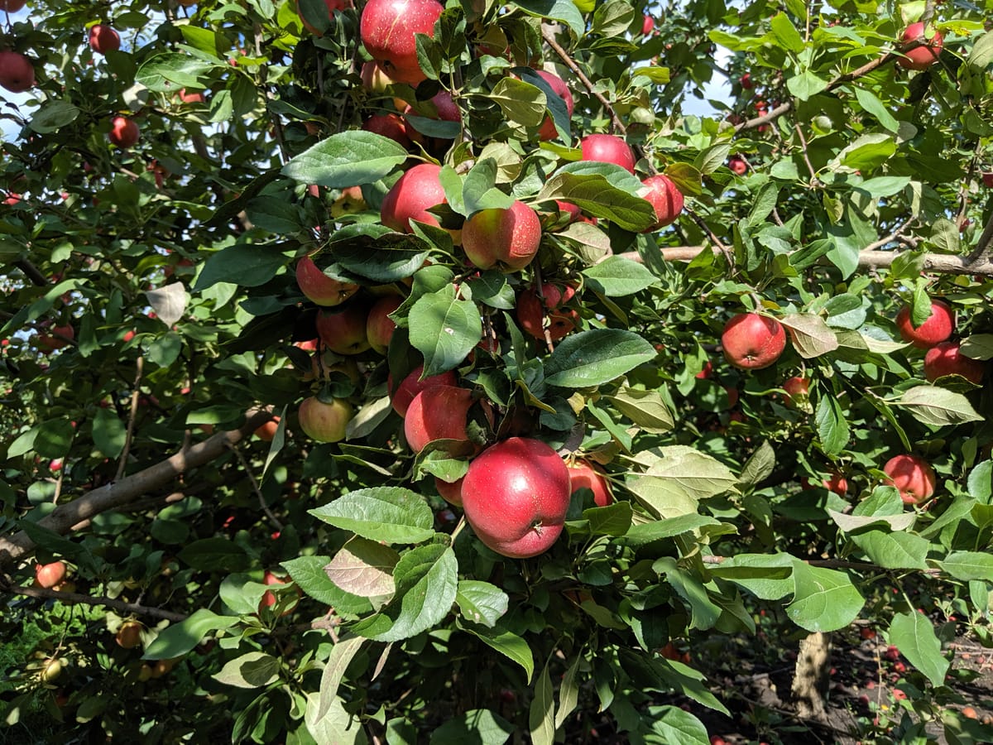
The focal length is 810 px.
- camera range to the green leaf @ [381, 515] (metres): 0.512
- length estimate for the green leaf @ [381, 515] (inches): 3.1
